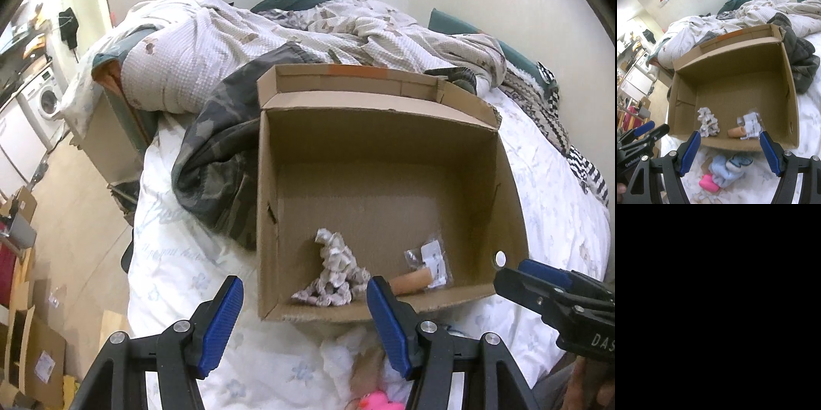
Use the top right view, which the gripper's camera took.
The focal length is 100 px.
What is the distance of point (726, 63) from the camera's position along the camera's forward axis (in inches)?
9.31

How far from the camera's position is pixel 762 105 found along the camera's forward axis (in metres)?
0.23

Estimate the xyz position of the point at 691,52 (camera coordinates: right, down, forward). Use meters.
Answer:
(-0.106, -0.185, 0.345)

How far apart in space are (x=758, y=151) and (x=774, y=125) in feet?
0.23

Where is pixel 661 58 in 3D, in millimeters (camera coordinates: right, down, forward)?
(-337, -250, 488)

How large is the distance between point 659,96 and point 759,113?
80.30 inches

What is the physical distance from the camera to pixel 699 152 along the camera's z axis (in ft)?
0.82

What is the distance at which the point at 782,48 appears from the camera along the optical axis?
0.14m

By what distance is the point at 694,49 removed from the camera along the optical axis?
359mm

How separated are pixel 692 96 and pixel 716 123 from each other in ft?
0.41

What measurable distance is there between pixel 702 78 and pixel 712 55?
0.12m

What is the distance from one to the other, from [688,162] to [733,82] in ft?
0.81

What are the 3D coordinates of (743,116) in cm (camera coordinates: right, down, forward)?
(5.7, 3.3, 23.8)

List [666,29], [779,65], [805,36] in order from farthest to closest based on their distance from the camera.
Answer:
1. [666,29]
2. [805,36]
3. [779,65]

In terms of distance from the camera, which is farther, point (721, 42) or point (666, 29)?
point (666, 29)

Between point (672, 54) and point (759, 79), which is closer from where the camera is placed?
point (759, 79)

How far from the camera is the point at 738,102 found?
265 mm

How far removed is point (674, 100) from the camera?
10.58 inches

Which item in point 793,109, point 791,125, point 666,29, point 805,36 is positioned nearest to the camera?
point 793,109

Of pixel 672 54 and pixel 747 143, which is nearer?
pixel 747 143

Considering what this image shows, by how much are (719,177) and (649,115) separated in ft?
6.23

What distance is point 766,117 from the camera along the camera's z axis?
219 mm

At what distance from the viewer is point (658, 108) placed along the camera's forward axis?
5.104 ft
